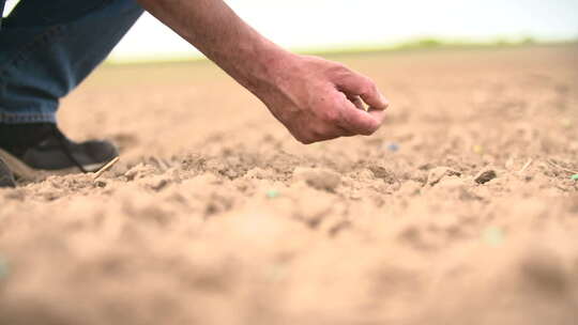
Tell me how long the small rock at pixel x=318, y=178 is, end to end. Round it. Answer: 4 centimetres
I need the length of the pebble at pixel x=440, y=174. Round it. Answer: 3 centimetres
Estimate the distance from the camera to the pebble at pixel x=440, y=174. Round it. Answer: 78 centimetres
how far is the small rock at pixel x=318, y=178 from the pebble at pixel x=440, y=174 in real life
Round it. Answer: 16 centimetres
